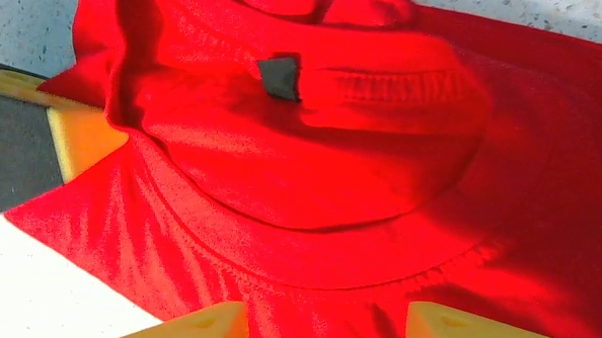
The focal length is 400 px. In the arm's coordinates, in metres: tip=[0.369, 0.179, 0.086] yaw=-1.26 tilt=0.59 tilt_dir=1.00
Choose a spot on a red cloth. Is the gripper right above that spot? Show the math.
Red cloth: pixel (453, 164)
Where the gripper would land: (381, 271)
Error right in the picture ~ 0.023 m
Error up in the picture ~ 0.037 m
Picture right, in the arm's axes = (cos(yaw), sin(yaw)) = (cos(-1.26), sin(-1.26)) = (0.306, -0.952)
Picture up, in the arm's axes = (-sin(yaw), cos(yaw)) = (0.952, 0.306)
Move = error right * picture right + error up * picture up = 0.023 * (0.306, -0.952) + 0.037 * (0.952, 0.306) = (0.042, -0.011) m
Target = tip + move = (0.369, 0.179) + (0.042, -0.011) = (0.411, 0.168) m
Distance to move = sqrt(0.042**2 + (-0.011)**2) = 0.043 m
Lined up (within 0.02 m)? 0.043 >= 0.02, so no
